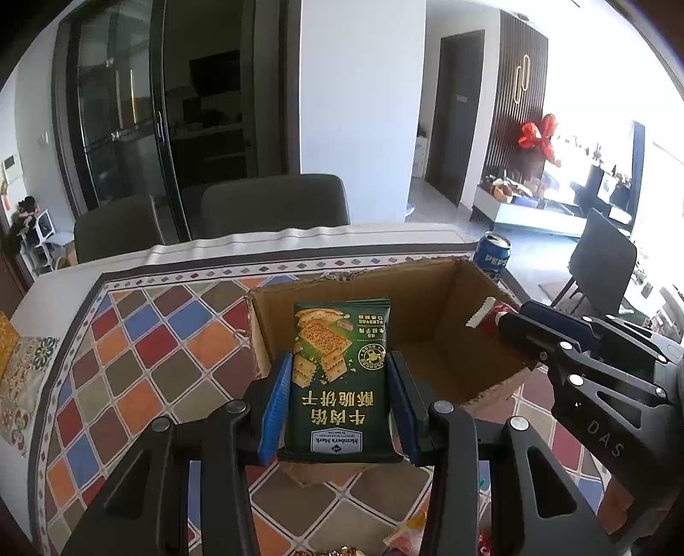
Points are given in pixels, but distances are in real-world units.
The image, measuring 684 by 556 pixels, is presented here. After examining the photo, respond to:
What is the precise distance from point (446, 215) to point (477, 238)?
18.27 inches

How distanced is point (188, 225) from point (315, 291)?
1.519 metres

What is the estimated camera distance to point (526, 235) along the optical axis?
222.9cm

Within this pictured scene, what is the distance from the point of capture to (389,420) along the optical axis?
0.319 feet

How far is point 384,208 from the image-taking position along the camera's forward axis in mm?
1431

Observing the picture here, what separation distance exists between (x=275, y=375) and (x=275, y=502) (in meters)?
0.215

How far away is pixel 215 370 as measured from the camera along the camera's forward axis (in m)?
0.318

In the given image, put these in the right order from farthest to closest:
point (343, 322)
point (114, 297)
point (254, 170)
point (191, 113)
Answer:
1. point (191, 113)
2. point (254, 170)
3. point (114, 297)
4. point (343, 322)

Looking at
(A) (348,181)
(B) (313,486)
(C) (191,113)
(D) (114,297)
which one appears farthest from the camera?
(C) (191,113)

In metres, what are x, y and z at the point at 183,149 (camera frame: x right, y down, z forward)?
(-1.891, -1.713, 2.449)

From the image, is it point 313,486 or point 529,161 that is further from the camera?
point 529,161

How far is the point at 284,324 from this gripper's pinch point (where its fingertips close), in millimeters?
129

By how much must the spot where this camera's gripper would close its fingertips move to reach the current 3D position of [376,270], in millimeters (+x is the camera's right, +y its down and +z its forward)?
(35, -53, 113)

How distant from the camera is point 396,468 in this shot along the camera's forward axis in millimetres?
233

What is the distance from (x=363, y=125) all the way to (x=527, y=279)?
5.445ft

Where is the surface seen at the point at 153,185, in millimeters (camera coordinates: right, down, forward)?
(-2095, -1186, 2252)

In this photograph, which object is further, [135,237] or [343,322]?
[135,237]

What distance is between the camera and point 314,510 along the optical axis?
19.7 centimetres

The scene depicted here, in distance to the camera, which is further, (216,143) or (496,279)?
(216,143)

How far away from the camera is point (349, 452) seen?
0.090 m

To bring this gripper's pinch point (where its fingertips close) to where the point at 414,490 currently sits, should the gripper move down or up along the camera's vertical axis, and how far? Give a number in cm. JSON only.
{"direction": "down", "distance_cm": 17.8}

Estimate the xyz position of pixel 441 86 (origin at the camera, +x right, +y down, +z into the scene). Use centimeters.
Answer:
(128.5, -254.5, 235.3)

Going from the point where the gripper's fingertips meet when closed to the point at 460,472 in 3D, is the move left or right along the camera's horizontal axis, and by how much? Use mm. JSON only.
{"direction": "right", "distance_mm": 31}

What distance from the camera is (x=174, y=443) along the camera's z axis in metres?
0.059

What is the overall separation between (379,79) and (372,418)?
1354 mm

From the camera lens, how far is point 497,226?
6.648 feet

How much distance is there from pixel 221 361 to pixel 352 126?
3.922 feet
